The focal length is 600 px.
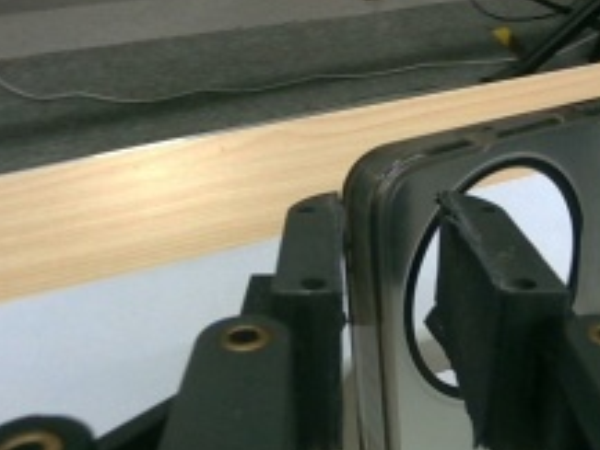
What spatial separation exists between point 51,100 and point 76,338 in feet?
4.113

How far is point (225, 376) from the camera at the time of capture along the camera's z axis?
65 mm

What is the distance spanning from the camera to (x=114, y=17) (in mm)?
1575

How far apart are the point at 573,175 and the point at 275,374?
0.084m

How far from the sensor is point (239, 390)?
0.063 metres

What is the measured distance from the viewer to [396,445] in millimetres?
111

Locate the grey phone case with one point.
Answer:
[590,133]

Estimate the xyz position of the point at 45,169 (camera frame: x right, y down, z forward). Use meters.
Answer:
(-0.136, -0.030, 0.331)

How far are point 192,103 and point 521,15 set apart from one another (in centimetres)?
99.0

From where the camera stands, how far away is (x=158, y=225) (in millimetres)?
310

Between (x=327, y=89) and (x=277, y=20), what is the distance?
1.025ft

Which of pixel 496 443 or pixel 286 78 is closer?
pixel 496 443

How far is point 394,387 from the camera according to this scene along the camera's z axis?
10.7 centimetres

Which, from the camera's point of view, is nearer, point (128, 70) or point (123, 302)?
point (123, 302)

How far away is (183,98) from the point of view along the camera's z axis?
138.6 cm

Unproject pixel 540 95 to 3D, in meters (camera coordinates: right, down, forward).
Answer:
(0.162, -0.088, 0.391)

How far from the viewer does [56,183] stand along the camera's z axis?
0.325 metres

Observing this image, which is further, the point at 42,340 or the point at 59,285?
the point at 59,285
